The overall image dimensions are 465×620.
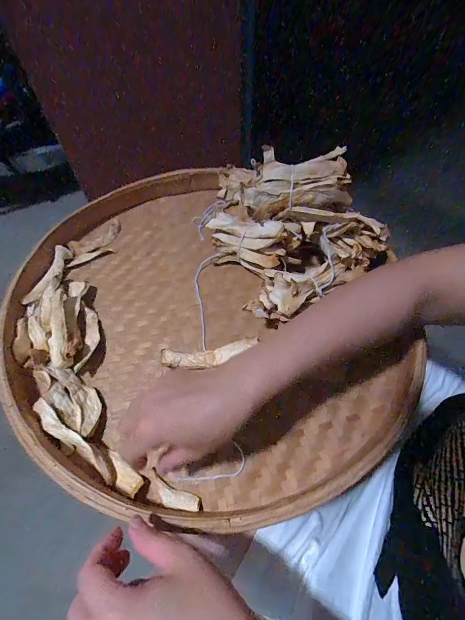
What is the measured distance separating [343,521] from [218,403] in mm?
215

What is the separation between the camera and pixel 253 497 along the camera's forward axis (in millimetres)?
313

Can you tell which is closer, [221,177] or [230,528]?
[230,528]

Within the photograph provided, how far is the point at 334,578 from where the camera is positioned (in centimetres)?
29.1

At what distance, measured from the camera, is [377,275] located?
0.305m

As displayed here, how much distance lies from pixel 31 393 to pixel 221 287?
0.292 metres

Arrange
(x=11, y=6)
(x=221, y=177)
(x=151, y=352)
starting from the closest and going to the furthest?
(x=151, y=352)
(x=221, y=177)
(x=11, y=6)

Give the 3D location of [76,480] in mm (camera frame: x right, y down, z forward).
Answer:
(-156, 171, 294)

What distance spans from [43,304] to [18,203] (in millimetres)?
1294

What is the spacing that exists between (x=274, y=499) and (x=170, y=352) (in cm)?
20.5

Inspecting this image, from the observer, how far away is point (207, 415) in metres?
0.242

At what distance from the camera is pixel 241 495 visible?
12.36 inches

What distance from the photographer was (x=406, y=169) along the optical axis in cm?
34.3

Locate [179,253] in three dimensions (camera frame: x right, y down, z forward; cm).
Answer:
(-9.0, -9.7, 50.1)

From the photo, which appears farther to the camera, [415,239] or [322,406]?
[415,239]

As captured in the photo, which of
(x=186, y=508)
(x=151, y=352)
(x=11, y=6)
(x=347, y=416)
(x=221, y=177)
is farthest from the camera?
(x=11, y=6)

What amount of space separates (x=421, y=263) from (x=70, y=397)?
0.417 m

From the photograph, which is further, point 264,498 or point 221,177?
point 221,177

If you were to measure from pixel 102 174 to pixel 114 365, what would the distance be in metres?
0.875

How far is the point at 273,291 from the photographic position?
1.189ft

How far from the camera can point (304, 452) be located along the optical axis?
1.110 ft

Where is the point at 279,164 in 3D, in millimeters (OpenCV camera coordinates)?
(65, -200, 405)

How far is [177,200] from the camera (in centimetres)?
56.8
